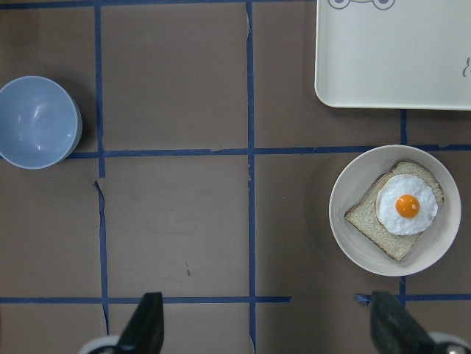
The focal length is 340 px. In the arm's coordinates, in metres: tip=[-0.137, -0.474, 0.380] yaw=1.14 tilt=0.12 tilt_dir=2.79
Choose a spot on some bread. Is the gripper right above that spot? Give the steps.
Bread: pixel (394, 245)
Going straight down, the gripper lands at: (250, 217)
Gap right in the image ≈ 0.220 m
Gap up in the image ≈ -0.044 m
Image right, in the arm's axes = (cos(yaw), sin(yaw)) = (cos(1.14), sin(1.14)) = (0.418, 0.909)
Image up, in the arm's axes = (-sin(yaw), cos(yaw)) = (-0.909, 0.418)
Move = gap right × image right + gap up × image up = 0.220 × (0.418, 0.909) + (-0.044) × (-0.909, 0.418) = (0.132, 0.182) m
New position = tip + move = (-0.137, -0.474) + (0.132, 0.182) = (-0.005, -0.292) m
Length of the move = √(0.132² + 0.182²) = 0.225 m
Lined up (within 0.02 m)? 0.225 ≥ 0.02, so no
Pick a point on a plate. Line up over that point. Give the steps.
Plate: pixel (377, 161)
Going straight down, the gripper lands at: (250, 217)
Gap right in the image ≈ 0.197 m
Gap up in the image ≈ 0.083 m
Image right, in the arm's axes = (cos(yaw), sin(yaw)) = (cos(1.14), sin(1.14)) = (0.418, 0.909)
Image up, in the arm's axes = (-sin(yaw), cos(yaw)) = (-0.909, 0.418)
Move = gap right × image right + gap up × image up = 0.197 × (0.418, 0.909) + 0.083 × (-0.909, 0.418) = (0.007, 0.214) m
New position = tip + move = (-0.137, -0.474) + (0.007, 0.214) = (-0.130, -0.260) m
Length of the move = √(0.007² + 0.214²) = 0.214 m
Lined up before the move (within 0.02 m)? 0.214 ≥ 0.02, so no
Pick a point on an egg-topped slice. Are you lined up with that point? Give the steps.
Egg-topped slice: pixel (406, 203)
Going straight down, the gripper lands at: (250, 217)
Gap right in the image ≈ 0.233 m
Gap up in the image ≈ 0.020 m
Image right, in the arm's axes = (cos(yaw), sin(yaw)) = (cos(1.14), sin(1.14)) = (0.418, 0.909)
Image up, in the arm's axes = (-sin(yaw), cos(yaw)) = (-0.909, 0.418)
Move = gap right × image right + gap up × image up = 0.233 × (0.418, 0.909) + 0.020 × (-0.909, 0.418) = (0.079, 0.220) m
New position = tip + move = (-0.137, -0.474) + (0.079, 0.220) = (-0.058, -0.254) m
Length of the move = √(0.079² + 0.220²) = 0.234 m
Lined up (within 0.02 m)? 0.234 ≥ 0.02, so no
